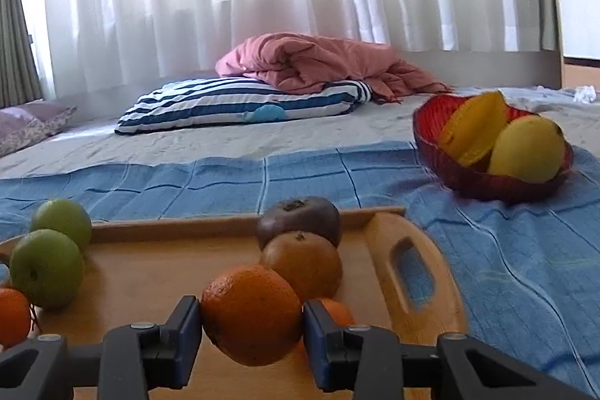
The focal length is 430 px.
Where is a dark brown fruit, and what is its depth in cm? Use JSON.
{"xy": [316, 216], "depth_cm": 31.5}
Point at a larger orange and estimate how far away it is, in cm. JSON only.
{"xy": [252, 313], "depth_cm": 12.8}
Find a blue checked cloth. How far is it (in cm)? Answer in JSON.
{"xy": [597, 284], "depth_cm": 24.3}
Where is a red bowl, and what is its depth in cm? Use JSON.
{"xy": [429, 119], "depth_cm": 53.8}
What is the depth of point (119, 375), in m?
0.073
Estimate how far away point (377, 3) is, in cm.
151.0
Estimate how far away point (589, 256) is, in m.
0.279
